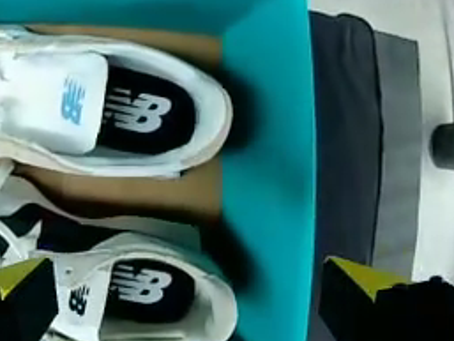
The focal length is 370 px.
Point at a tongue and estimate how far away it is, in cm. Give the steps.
Location: (53, 108)
Endpoints: (53, 55), (53, 151)
Size in the image = 151 - 55 = 96 px
Physical size ~ 5.7 cm
Depth = focal length * physical size / size in the image = 370 * 5.7 / 96 = 22.0 cm
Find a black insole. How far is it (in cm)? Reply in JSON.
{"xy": [149, 108], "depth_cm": 27.2}
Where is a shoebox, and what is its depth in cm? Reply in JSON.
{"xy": [227, 15], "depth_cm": 28.5}
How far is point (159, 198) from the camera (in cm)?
32.2
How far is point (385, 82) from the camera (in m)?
0.419
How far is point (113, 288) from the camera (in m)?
0.264
